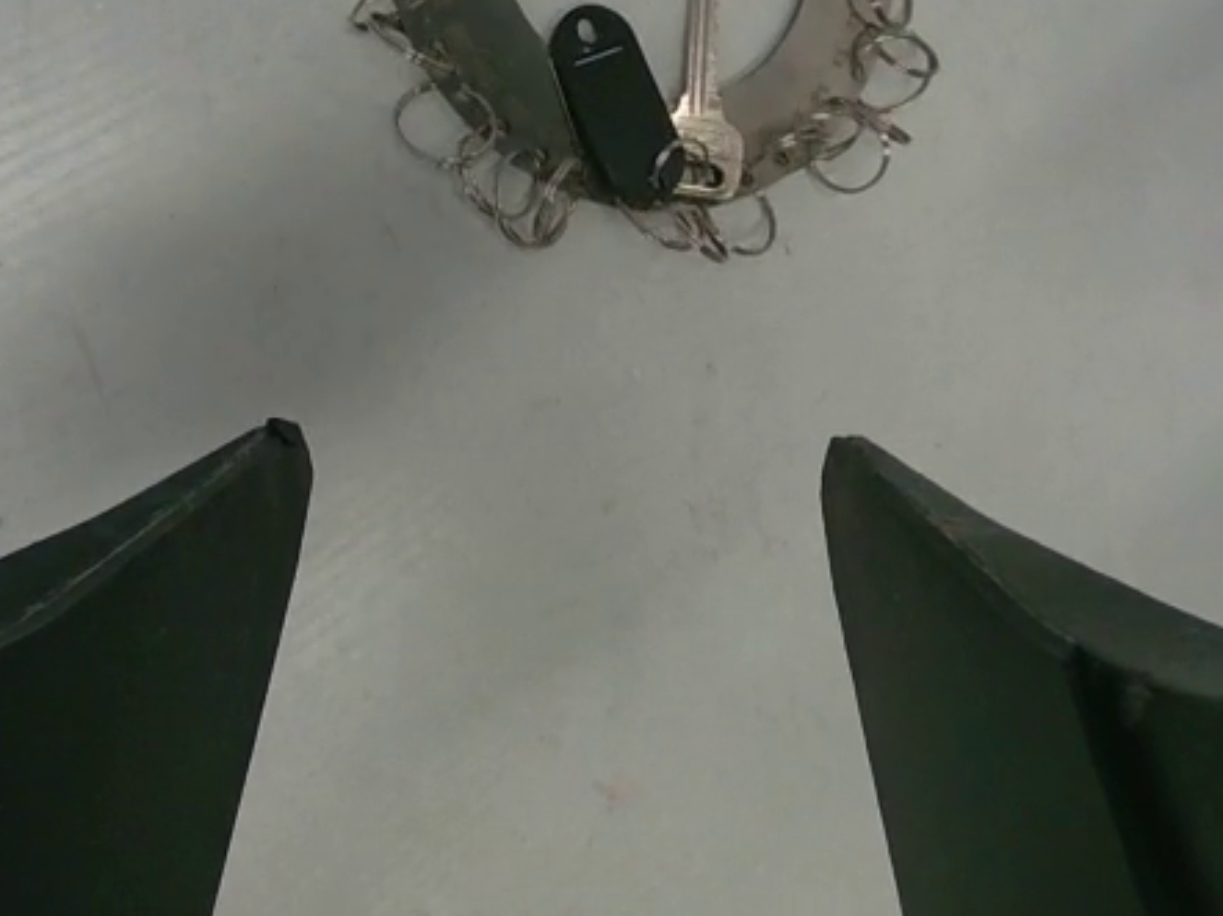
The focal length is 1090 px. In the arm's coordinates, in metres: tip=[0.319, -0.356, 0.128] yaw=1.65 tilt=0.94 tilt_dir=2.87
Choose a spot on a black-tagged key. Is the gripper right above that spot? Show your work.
Black-tagged key: at (621, 123)
Spot straight below the gripper: (375, 391)
Gap right in the picture ≈ 0.055 m
Gap up in the picture ≈ 0.063 m
Picture right, in the arm's axes = (cos(yaw), sin(yaw)) = (cos(1.65), sin(1.65)) = (-0.079, 0.997)
Picture up, in the arm's axes = (-sin(yaw), cos(yaw)) = (-0.997, -0.079)
Move = gap right · picture right + gap up · picture up = 0.055 · (-0.079, 0.997) + 0.063 · (-0.997, -0.079) = (-0.067, 0.050) m
Goal = tip + move = (0.319, -0.356) + (-0.067, 0.050) = (0.252, -0.306) m
Length of the move = √((-0.067)² + 0.050²) = 0.084 m
Lined up (within 0.02 m)? 0.084 ≥ 0.02, so no
